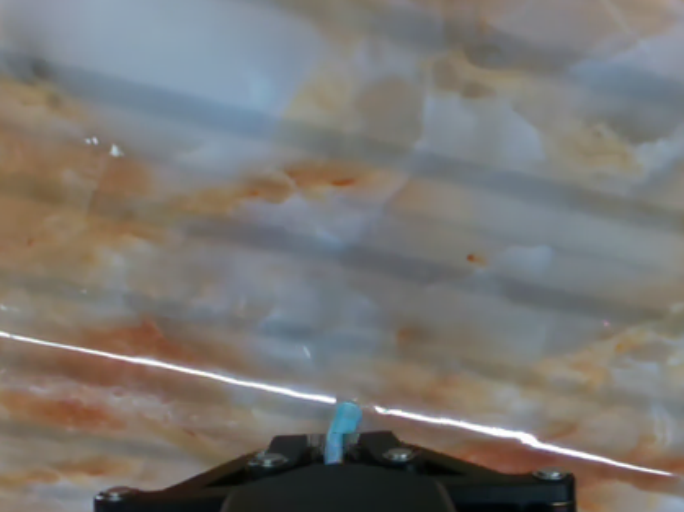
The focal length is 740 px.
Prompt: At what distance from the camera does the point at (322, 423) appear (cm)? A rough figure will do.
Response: 30 centimeters from the camera.

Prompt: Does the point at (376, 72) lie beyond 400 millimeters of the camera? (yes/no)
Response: No.

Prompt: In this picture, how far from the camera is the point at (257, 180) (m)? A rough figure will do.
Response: The camera is 0.23 meters from the point at (257, 180).

